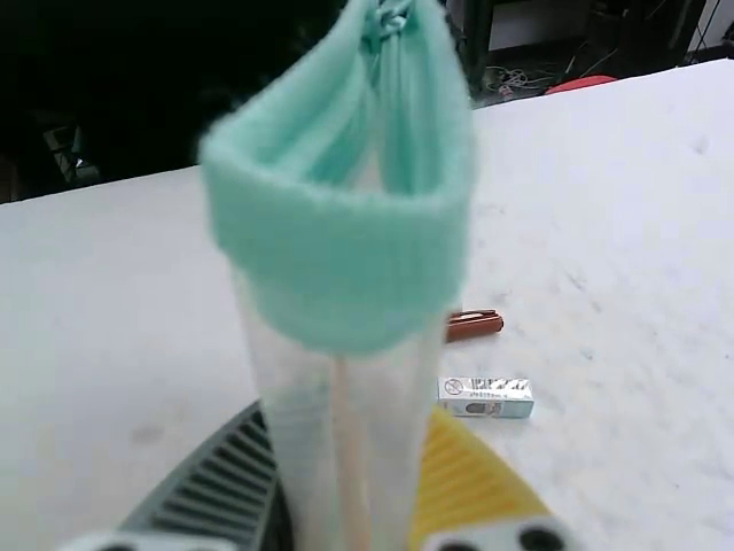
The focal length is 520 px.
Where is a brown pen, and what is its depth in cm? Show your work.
Position in the image: (473, 325)
Edge pixels: (448, 328), (503, 318)
Size in the image = √((503 - 448)² + (328 - 318)²) = 56 px
Actual size ≈ 3.6 cm
Depth = focal length · actual size / size in the image = 520 · 3.6 / 56 = 33.4 cm
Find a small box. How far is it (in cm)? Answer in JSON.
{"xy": [484, 397], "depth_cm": 28.3}
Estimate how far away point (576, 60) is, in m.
2.275
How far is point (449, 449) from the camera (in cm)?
12.8
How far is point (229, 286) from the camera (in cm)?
37.1
